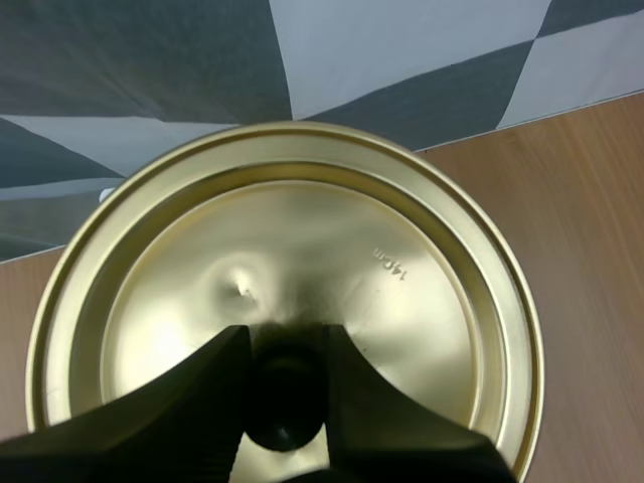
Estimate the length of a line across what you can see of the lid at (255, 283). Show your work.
True size ≈ 16.9 cm
Edge pixels: (59, 263), (534, 312)
Size in the image = sqrt((534 - 59)^2 + (312 - 263)^2) = 478 px
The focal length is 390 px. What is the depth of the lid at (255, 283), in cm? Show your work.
Distance = focal length * true size / size in the image = 390 * 16.9 / 478 = 13.8 cm
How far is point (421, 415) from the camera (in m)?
0.068
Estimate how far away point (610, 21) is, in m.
0.242
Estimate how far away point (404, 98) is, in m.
0.244
